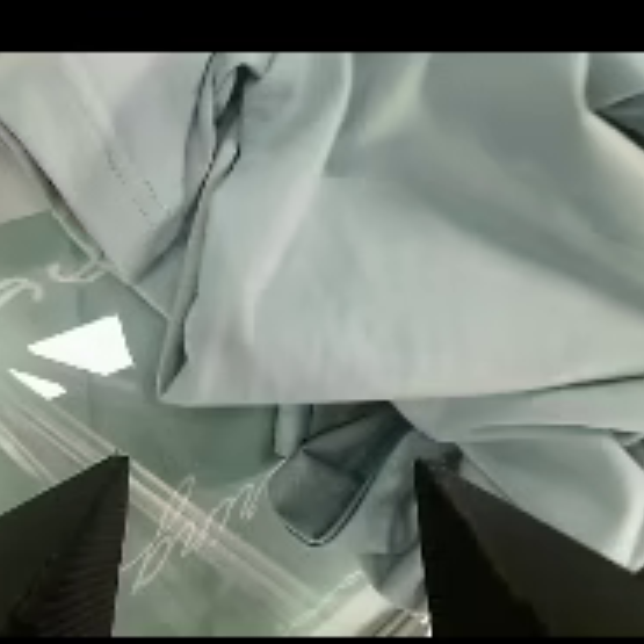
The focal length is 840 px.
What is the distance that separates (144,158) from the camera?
0.223m

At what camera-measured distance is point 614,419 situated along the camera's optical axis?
0.861 ft

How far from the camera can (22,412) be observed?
218 mm

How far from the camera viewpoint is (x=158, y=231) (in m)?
0.235

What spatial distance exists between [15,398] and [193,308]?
59mm

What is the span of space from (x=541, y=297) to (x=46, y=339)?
0.152 m

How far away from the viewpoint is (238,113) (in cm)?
24.2

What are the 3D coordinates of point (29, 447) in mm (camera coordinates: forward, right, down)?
(224, -80, 34)

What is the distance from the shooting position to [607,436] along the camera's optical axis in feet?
0.873

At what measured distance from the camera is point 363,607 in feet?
1.482

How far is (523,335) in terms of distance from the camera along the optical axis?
0.267 metres

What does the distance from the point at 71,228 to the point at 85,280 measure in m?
0.016

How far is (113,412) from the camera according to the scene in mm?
245

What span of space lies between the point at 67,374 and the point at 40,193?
0.170 feet

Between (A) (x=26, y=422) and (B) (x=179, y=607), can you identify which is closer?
(A) (x=26, y=422)

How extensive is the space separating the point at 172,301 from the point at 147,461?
2.14 inches

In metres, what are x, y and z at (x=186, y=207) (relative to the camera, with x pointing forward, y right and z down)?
(0.241, -0.039, -0.033)

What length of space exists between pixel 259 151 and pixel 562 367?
11.5cm

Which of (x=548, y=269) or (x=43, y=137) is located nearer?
(x=43, y=137)

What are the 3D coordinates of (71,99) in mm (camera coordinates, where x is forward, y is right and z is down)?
(200, -60, -53)

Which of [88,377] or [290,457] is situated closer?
[88,377]
